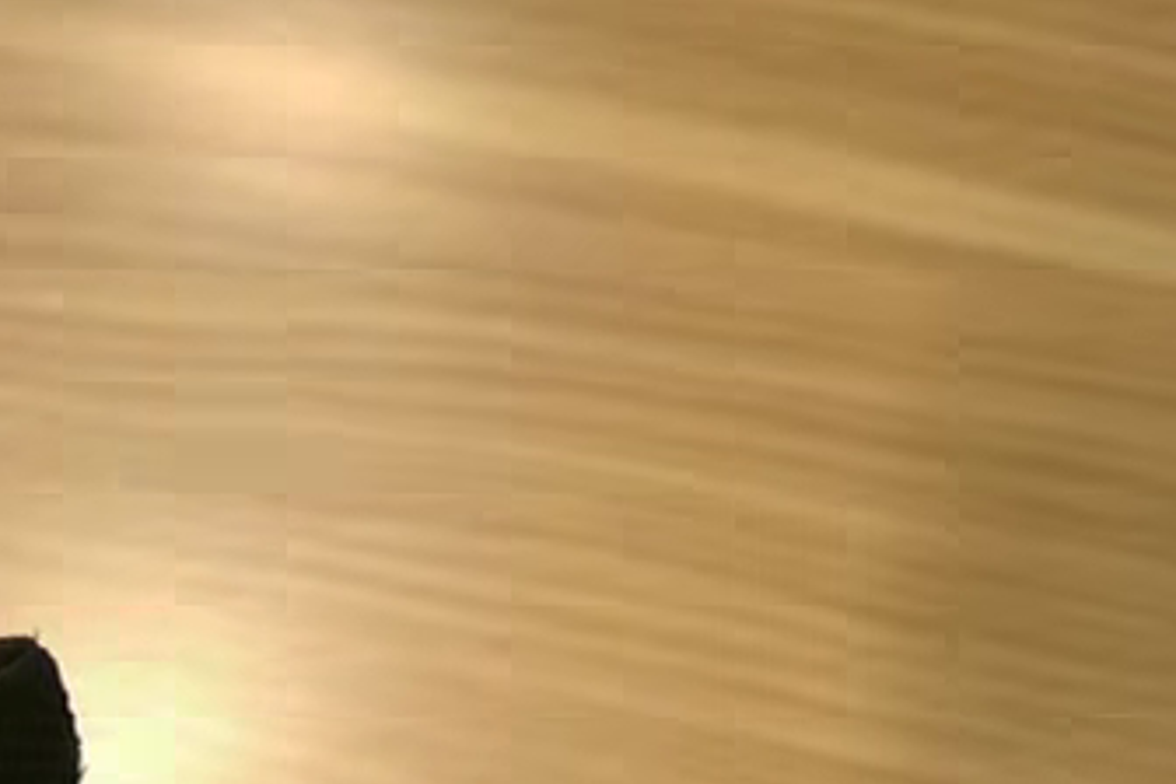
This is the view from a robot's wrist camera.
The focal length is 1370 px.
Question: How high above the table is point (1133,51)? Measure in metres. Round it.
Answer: roughly 0.00 m

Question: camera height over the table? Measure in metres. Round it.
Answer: roughly 0.25 m

